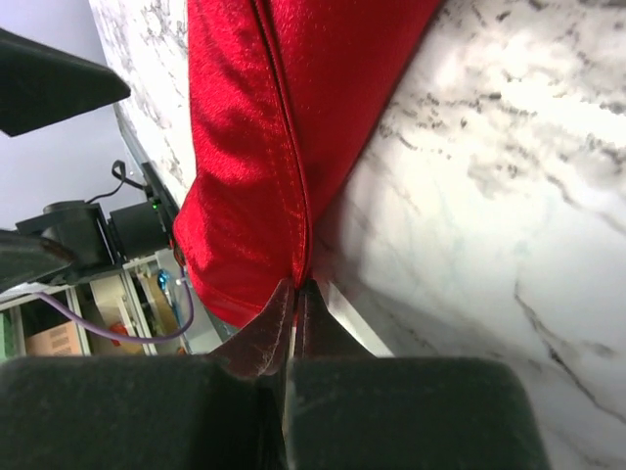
Next: depth of point (67, 238) minus depth of point (417, 77). Answer in mm. Roughly is fine. Answer in a sentence.
That's about 312 mm.
What distance is the napkin seen at (253, 148) from the camera at? Answer in mm. Roughly is fine. Answer in a sentence.
Its depth is about 104 mm.
Find which of point (364, 364) and point (43, 264) lies farther from the camera. Answer in a sentence.
It would be point (43, 264).
